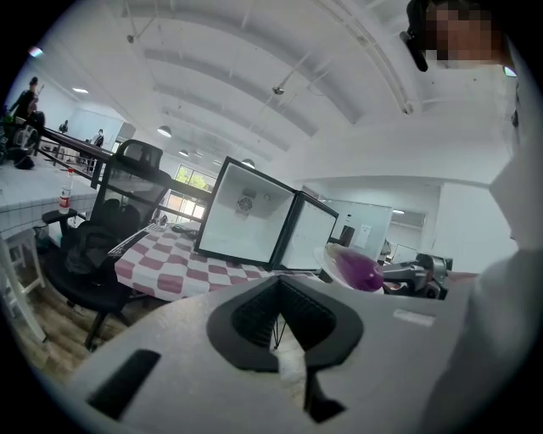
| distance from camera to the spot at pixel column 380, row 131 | 174.9 centimetres |
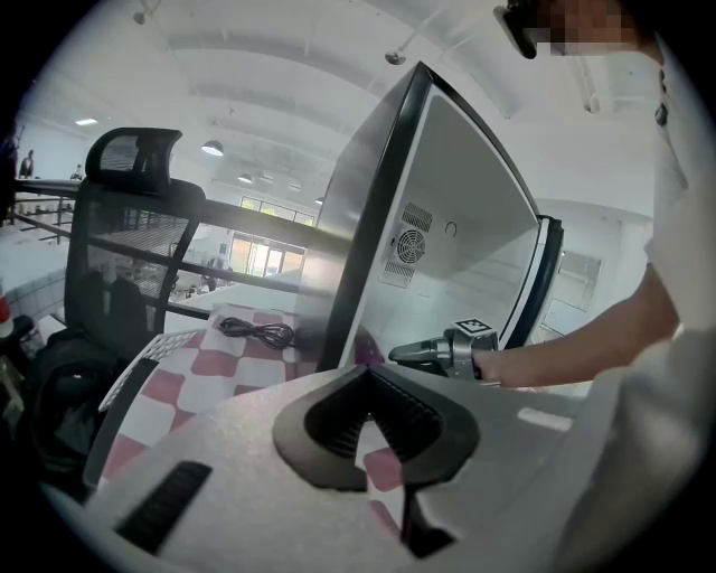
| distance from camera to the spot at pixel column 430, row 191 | 34.0 centimetres |
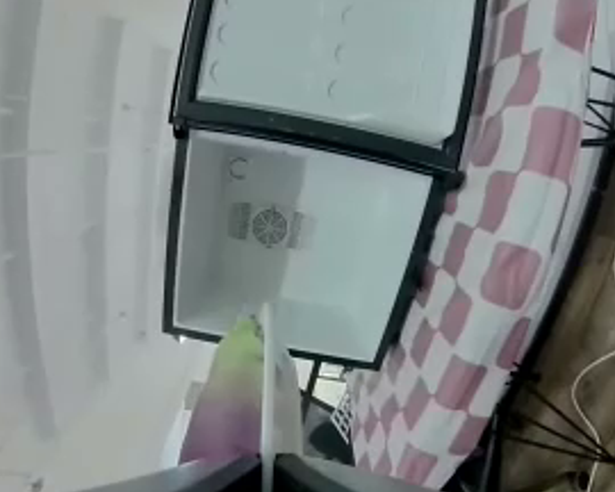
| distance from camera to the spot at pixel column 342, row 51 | 51.4 centimetres |
